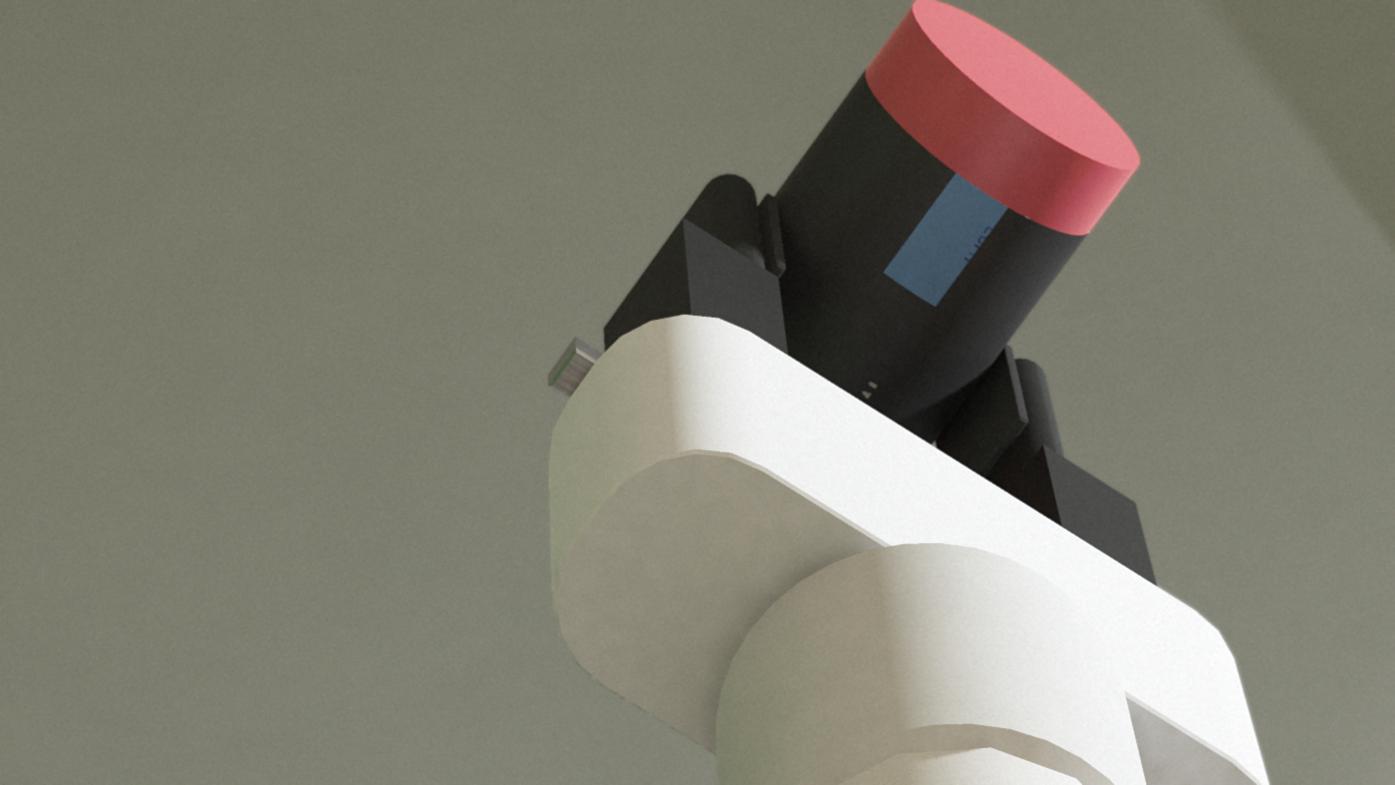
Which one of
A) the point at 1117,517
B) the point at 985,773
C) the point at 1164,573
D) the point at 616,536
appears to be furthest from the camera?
the point at 1164,573

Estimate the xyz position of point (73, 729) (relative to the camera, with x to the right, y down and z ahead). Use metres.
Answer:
(-0.263, 0.142, 2.574)

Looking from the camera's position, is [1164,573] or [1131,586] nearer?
[1131,586]

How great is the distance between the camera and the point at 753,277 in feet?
3.457

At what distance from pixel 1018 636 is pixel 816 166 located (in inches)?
8.17

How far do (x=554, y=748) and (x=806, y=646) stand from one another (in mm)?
1644

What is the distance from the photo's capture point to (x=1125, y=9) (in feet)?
9.827

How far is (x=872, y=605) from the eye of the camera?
91.8 centimetres

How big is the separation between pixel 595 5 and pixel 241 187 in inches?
8.83

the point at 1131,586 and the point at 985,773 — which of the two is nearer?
the point at 985,773

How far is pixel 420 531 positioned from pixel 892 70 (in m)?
1.596

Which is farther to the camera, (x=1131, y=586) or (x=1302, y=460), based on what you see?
(x=1302, y=460)

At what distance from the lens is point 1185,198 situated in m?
2.864

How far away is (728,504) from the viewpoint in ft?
3.074

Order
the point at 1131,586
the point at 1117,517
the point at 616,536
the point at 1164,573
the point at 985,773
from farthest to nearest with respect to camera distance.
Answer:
the point at 1164,573 > the point at 1117,517 > the point at 1131,586 > the point at 616,536 > the point at 985,773

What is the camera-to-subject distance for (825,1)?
118.47 inches

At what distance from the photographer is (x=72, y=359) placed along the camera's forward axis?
9.145ft

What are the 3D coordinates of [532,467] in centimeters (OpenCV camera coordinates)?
(-7.3, 3.3, 271.1)

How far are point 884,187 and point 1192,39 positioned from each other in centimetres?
190.0

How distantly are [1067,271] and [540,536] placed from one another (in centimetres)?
30.6

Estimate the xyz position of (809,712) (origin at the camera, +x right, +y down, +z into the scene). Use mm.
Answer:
(16, 47, 895)

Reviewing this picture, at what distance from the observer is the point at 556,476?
97.4 cm

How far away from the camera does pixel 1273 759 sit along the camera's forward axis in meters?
2.536
